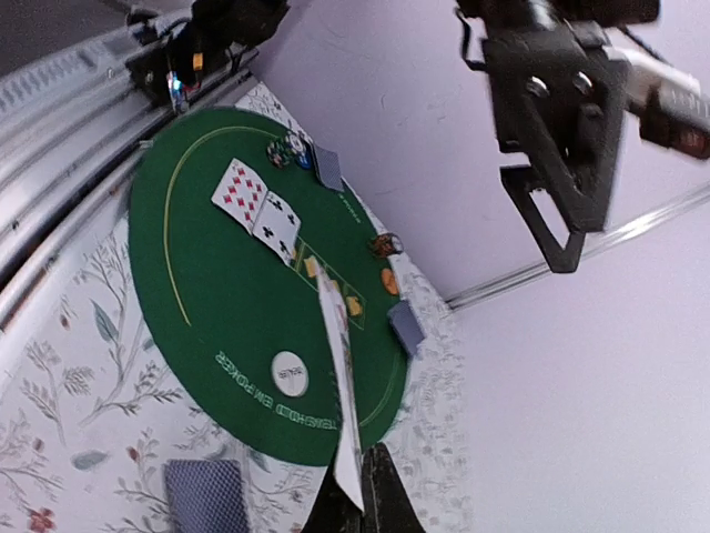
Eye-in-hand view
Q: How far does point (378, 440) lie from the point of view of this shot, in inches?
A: about 17.8 inches
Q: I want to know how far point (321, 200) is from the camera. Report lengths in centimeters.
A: about 57.0 centimeters
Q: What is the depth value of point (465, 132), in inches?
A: about 25.8 inches
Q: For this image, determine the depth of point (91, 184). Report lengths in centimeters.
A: about 26.7 centimeters
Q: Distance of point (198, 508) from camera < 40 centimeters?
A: yes
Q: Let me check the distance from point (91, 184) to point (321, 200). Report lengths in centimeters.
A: about 35.1 centimeters
